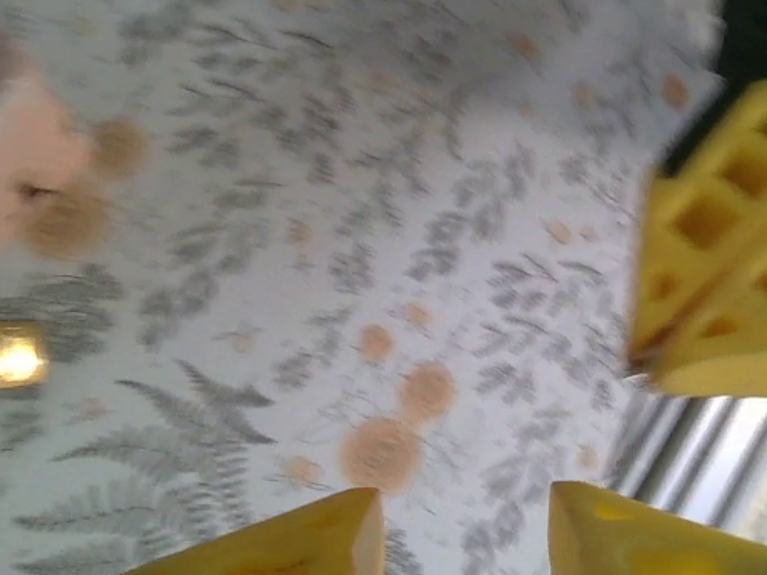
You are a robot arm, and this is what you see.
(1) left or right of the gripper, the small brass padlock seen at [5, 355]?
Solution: left
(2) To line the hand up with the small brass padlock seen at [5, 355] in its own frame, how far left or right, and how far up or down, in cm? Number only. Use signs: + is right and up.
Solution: (-19.6, -6.3)
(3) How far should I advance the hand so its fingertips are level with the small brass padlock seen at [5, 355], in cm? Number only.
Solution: 14.8
